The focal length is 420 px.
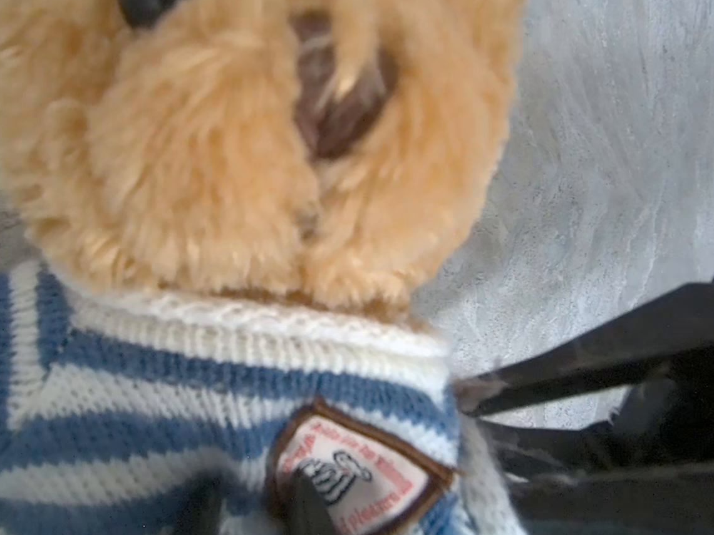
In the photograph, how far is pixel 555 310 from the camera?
0.289 m

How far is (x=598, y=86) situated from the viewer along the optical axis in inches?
13.02

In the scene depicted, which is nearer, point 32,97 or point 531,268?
point 32,97

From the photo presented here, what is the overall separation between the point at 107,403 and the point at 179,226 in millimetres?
45

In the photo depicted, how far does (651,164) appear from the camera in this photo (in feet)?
1.232

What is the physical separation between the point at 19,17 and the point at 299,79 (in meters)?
0.054

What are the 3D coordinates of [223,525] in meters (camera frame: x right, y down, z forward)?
(-0.025, 0.044, 0.074)

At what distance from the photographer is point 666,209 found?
0.388 meters

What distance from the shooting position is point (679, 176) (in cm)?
40.6

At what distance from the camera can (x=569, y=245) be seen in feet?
0.990

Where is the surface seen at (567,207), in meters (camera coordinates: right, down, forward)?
(0.125, -0.035, 0.302)

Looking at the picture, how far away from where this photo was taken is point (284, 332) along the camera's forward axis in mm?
88

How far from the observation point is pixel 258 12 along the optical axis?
6.7 centimetres

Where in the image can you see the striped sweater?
(126, 409)

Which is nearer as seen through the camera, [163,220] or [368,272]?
[163,220]

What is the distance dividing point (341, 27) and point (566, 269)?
263 millimetres

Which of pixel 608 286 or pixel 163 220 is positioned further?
pixel 608 286

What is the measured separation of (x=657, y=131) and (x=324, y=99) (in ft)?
1.282
